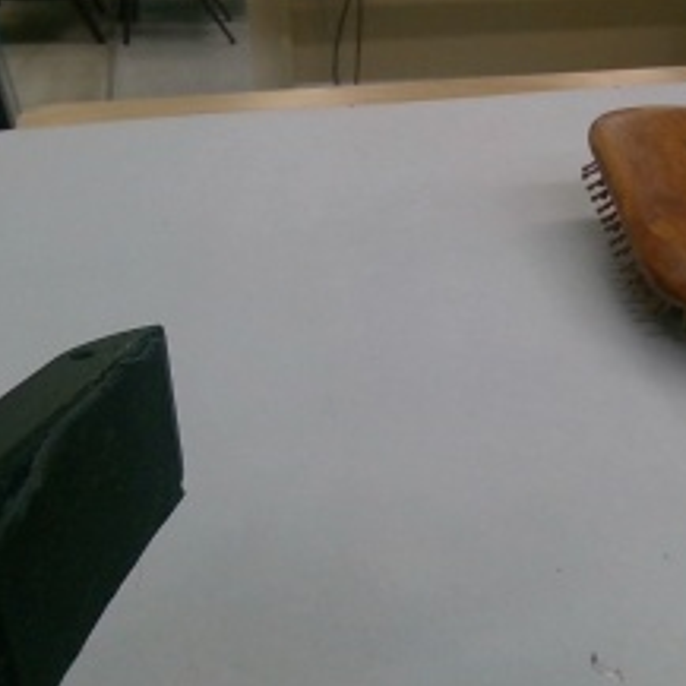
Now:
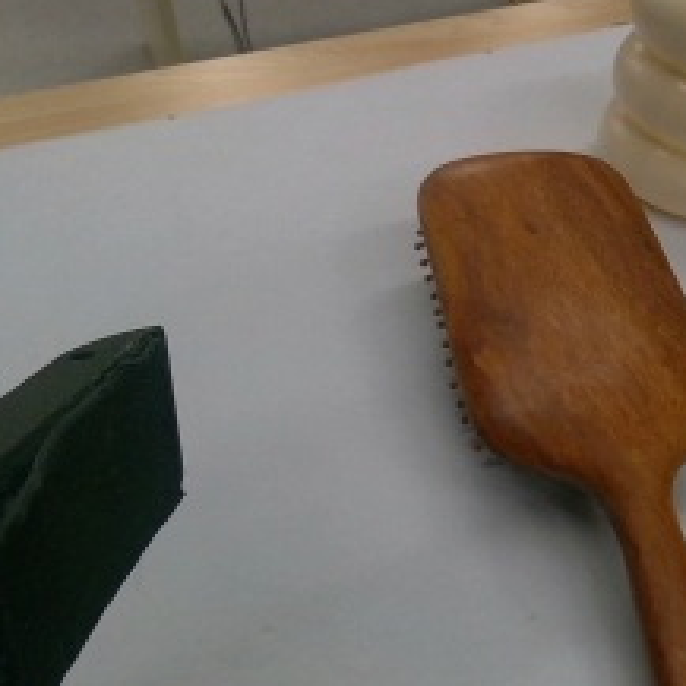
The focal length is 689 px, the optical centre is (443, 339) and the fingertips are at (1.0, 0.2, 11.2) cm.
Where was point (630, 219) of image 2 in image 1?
out of view
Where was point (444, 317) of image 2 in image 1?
[616, 210]
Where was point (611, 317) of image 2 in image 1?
out of view
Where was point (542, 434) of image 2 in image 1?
out of view
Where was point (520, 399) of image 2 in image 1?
out of view
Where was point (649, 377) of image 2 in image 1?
out of view
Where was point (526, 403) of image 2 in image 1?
out of view
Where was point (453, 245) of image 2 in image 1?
[624, 157]
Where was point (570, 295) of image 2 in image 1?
out of view
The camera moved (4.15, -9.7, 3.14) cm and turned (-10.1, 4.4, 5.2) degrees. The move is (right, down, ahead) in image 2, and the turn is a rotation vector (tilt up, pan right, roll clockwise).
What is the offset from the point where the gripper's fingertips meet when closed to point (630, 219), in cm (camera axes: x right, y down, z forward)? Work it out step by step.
Same point in image 1: out of view, so can't triangulate
Depth ≈ 25.0 cm
Right of the camera = (x − centre x) × depth / focal length = (630 − 443) × 25.0 / 689 = 6.8 cm
Down from the camera = (y − centre y) × depth / focal length = (219 − 339) × 25.0 / 689 = -4.4 cm
Offset = (right, down, depth) − fingertips = (6.8, -4.4, 25.0) − (1.0, 0.2, 11.2) = (5.8, -4.6, 13.8) cm
Would closing now pinch that exact spot? no
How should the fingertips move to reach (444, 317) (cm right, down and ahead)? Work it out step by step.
Same point in image 1: (616, 210)
Lens distortion: small
Corrected for the turn = (616, 210) rotated by (10.1, -4.4, -5.2) degrees = (550, 68)
Shift in y = 68 − 317 = -249 px
Pixels from centre = 68 − 339 = -271 px
Depth = (focal length × move down − pixels from centre × move ahead) / shift = (689 × (-9.7) − (-271) × 3.14) / (-249) = (-6683.3 − (-850.94)) / (-249) = -5832.36 / (-249) = 23.4 cm
Right of the camera = (x − centre x) × depth / focal length = (444 − 443) × 23.4 / 689 = 0.0 cm
Down from the camera = (y − centre y) × depth / focal length = (317 − 339) × 23.4 / 689 = -0.7 cm
Offset = (right, down, depth) − fingertips = (0.0, -0.7, 23.4) − (1.0, 0.2, 11.2) = (-1.0, -0.9, 12.2) cm
Would closing now pinch that exact spot? no
